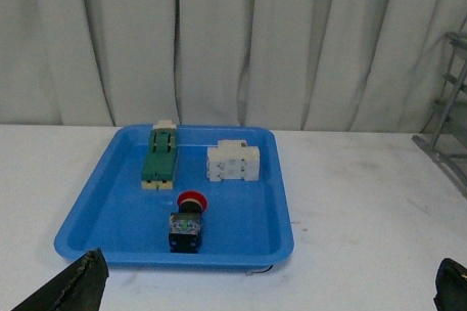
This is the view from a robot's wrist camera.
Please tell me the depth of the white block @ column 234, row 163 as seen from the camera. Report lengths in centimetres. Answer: Approximately 60.4 cm.
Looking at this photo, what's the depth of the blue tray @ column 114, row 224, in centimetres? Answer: Estimated at 52.5 cm.
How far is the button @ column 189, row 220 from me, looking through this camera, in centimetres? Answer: The depth is 48.4 cm.
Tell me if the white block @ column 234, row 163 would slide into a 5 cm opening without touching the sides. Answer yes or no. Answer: no
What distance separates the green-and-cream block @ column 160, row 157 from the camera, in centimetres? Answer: Estimated at 62.3 cm.
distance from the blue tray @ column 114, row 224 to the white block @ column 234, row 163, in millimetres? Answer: The distance is about 192 mm.
